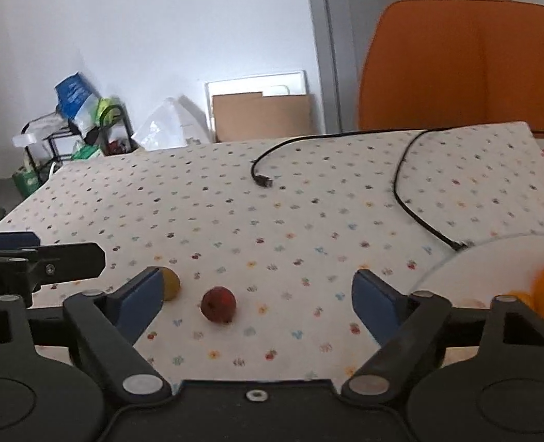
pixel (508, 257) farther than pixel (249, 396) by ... 0.156 m.
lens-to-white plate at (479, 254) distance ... 0.219 m.
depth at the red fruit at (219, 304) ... 0.251 m.
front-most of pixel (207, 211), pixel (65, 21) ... Pixel (207, 211).
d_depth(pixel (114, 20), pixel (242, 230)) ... 1.183 m.
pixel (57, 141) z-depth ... 1.833 m.
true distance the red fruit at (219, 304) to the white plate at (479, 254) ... 0.171 m.
